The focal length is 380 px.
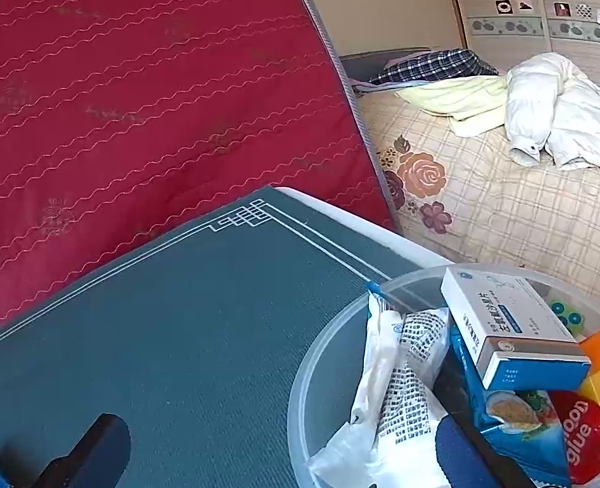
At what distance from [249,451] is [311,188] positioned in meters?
0.58

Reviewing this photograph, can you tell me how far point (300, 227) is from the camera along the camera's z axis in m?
0.44

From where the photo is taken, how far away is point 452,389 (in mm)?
196

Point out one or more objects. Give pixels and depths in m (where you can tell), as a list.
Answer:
- teal mat (172, 342): 0.312 m
- red mattress (36, 88): 0.493 m
- white packet (400, 398): 0.175 m
- red glue pack (586, 435): 0.139 m
- blue snack packet (518, 429): 0.133 m
- clear plastic bowl (326, 367)

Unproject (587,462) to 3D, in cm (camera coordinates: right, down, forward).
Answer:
(14.7, 9.9, 12.6)

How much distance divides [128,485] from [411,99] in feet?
3.62

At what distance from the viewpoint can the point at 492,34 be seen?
8.886ft

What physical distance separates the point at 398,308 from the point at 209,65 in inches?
23.09

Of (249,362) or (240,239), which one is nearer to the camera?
(249,362)

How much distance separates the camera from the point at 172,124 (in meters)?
0.61

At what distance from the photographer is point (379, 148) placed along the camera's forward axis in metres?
0.97

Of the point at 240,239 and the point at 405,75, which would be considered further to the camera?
the point at 405,75

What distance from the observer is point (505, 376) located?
153mm

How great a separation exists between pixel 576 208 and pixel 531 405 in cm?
78.2

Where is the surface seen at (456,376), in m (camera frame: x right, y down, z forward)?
(0.092, 0.074, 0.199)

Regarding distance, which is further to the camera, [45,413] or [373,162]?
[373,162]

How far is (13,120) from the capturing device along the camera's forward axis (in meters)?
0.48

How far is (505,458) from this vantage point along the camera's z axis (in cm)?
7.5
